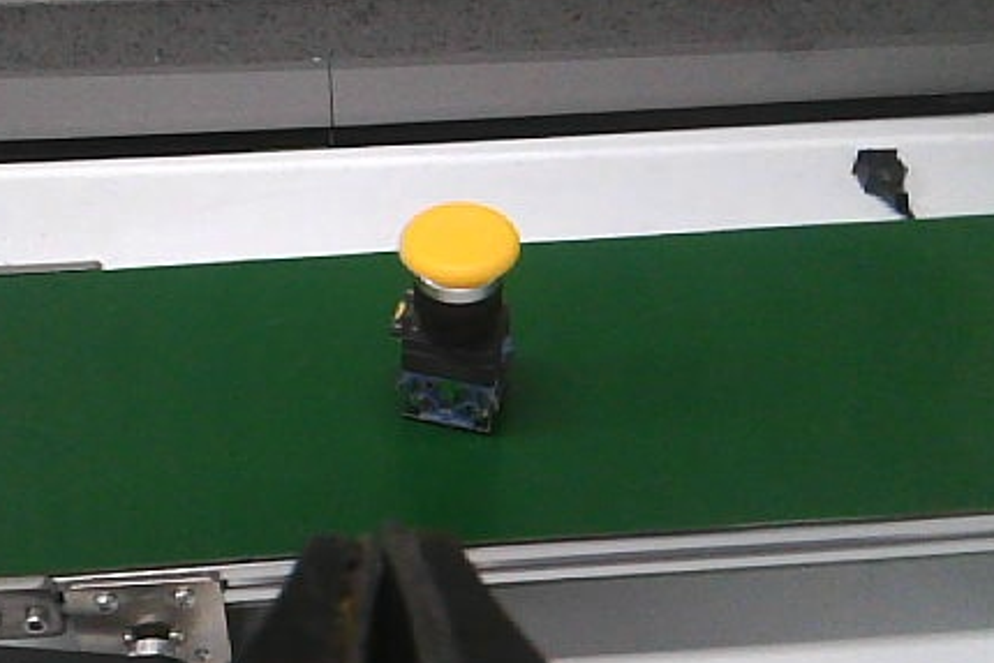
Operator: Is the yellow button at pixel (456, 243) small enough across to fit a 6 cm opening?
Robot: yes
Operator: Distance of the yellow button at pixel (456, 243) from the lens? A rough figure will do. Reply in plain English.
Robot: The depth is 35 cm.
